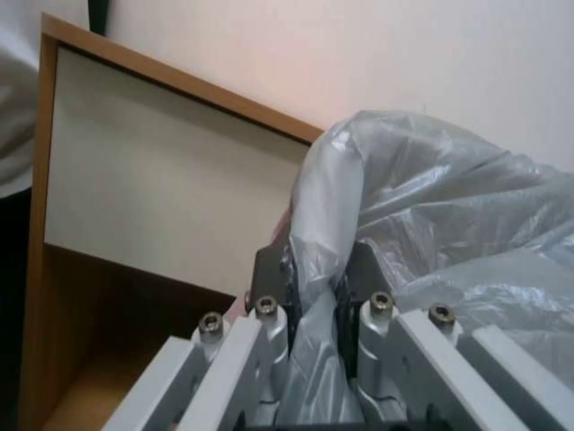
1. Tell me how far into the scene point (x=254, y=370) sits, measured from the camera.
0.08 m
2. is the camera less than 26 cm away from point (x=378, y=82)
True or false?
False
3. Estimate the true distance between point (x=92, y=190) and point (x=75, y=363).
0.25 m
